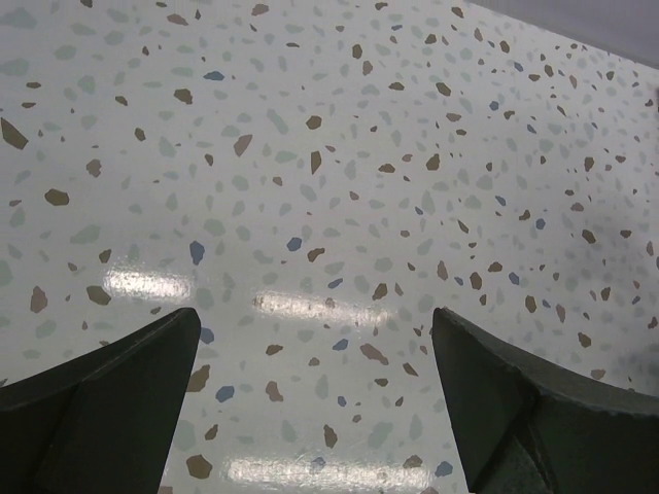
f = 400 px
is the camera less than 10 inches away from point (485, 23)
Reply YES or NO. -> NO.
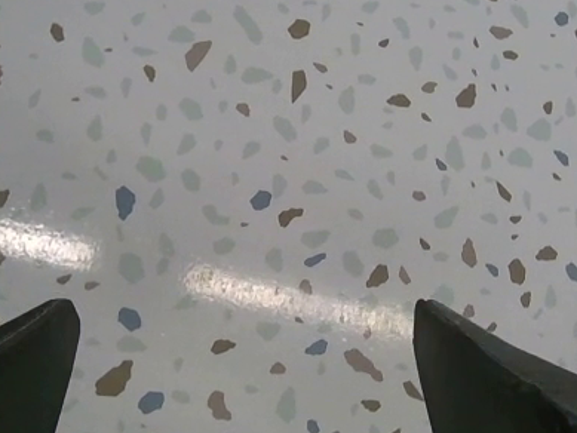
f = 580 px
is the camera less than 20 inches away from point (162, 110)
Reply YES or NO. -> YES.
